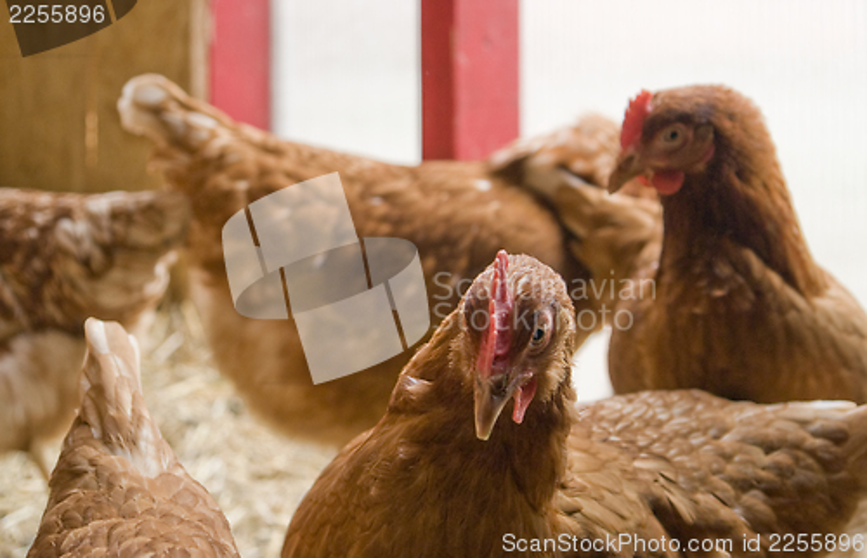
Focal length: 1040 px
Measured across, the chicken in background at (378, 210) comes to 0.183 metres.
